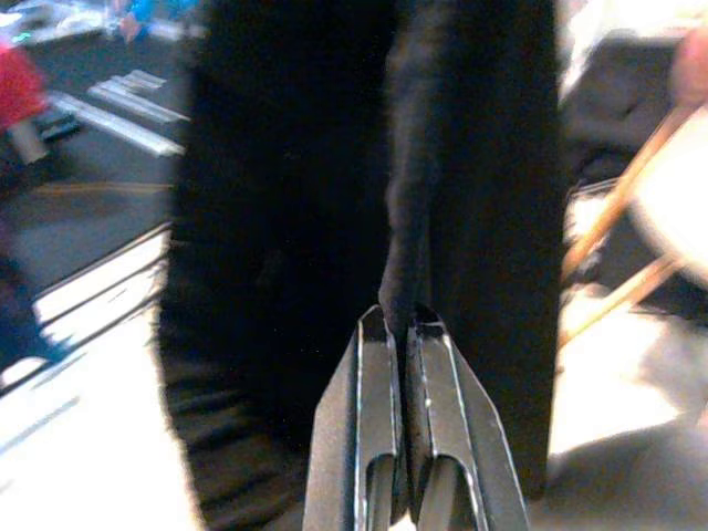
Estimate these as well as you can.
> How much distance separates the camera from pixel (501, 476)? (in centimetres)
6.4
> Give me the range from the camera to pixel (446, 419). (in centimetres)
7.0
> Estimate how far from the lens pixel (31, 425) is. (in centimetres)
88.1
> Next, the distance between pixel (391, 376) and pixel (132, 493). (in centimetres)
94.3
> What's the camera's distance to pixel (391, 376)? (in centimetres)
7.7
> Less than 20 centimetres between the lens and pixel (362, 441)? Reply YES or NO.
YES
